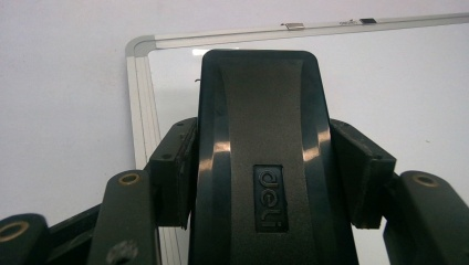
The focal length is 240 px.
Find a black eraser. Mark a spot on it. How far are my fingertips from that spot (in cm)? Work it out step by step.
Where the fingertips would meet: pixel (256, 136), depth: about 11.2 cm
Black eraser: pixel (266, 166), depth: about 8.1 cm
Ahead = object depth - fingertip depth = 8.1 - 11.2 = -3.1 cm
Right of the fingertips: about 0.1 cm
Down from the fingertips: about 0.9 cm
Straight-line distance = sqrt(ahead^2 + right^2 + down^2) = sqrt((-3.1)^2 + 0.1^2 + 0.9^2) = 3.2 cm
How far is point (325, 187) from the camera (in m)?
0.079
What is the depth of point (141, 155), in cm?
15.0
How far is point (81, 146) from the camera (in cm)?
16.1
